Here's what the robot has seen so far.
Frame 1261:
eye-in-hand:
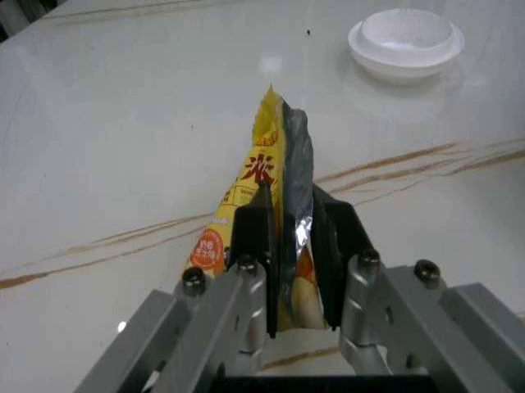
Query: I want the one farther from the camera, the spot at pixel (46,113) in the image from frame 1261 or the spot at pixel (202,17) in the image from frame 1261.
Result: The spot at pixel (202,17) in the image from frame 1261
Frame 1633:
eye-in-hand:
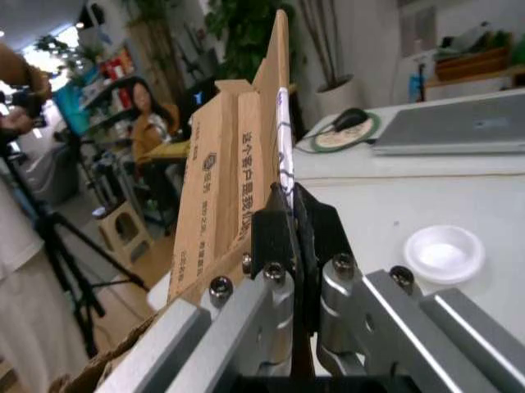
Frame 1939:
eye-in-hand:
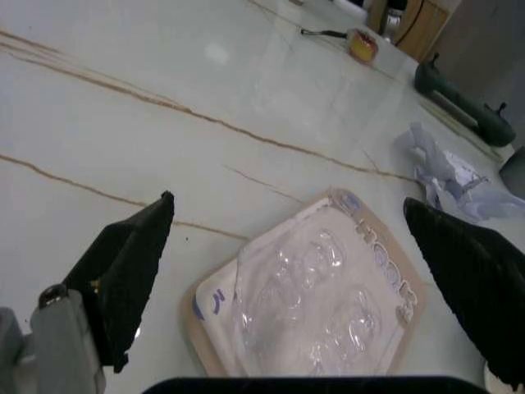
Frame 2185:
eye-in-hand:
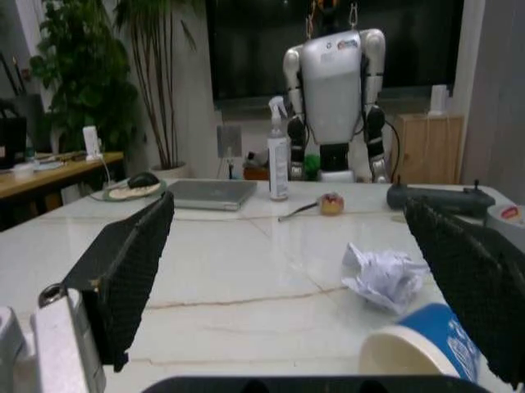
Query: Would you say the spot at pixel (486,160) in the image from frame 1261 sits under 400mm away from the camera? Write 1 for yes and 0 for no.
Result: 1
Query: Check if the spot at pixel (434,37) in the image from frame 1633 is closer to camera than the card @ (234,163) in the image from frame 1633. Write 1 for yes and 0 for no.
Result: 0
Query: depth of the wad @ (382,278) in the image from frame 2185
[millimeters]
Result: About 349mm
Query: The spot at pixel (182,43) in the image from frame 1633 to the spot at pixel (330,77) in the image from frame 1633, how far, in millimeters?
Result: About 2080mm
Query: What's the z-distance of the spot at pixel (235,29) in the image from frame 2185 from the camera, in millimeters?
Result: About 2313mm
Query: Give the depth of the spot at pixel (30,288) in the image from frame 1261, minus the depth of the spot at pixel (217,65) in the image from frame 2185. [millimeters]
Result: -2279mm
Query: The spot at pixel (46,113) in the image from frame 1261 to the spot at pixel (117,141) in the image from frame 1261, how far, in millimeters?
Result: About 102mm
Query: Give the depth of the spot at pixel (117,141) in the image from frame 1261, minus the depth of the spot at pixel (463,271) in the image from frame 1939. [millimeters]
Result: 141mm
